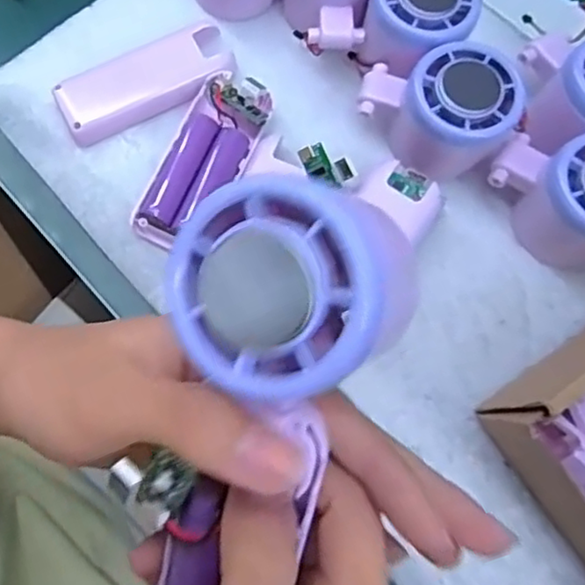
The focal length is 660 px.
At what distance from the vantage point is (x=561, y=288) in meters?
0.369

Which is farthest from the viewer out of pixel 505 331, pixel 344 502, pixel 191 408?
pixel 505 331

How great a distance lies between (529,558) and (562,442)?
6.0cm

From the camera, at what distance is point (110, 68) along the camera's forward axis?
1.196 ft

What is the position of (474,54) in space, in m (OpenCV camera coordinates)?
(0.090, -0.121, 0.338)

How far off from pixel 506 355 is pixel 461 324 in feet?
0.085

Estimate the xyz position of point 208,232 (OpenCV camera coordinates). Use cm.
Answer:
(-2.2, -1.6, 16.8)

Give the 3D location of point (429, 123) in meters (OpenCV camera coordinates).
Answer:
(0.067, -0.086, 0.337)

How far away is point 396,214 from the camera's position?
1.134 feet

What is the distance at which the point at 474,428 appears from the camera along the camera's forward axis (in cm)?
34.8

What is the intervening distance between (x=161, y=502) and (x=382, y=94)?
0.799ft

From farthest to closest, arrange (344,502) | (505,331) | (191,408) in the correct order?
(505,331) > (344,502) > (191,408)

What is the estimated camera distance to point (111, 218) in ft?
1.162

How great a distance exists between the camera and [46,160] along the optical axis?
14.20 inches

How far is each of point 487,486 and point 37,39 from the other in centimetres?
35.2

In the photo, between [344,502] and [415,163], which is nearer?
[344,502]

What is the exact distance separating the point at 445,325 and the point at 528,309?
44 mm

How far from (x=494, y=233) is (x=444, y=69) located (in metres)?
0.094

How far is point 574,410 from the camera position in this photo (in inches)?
12.92

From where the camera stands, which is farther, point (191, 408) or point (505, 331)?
point (505, 331)

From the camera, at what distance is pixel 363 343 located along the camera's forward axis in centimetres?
15.9

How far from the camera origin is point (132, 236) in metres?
0.355
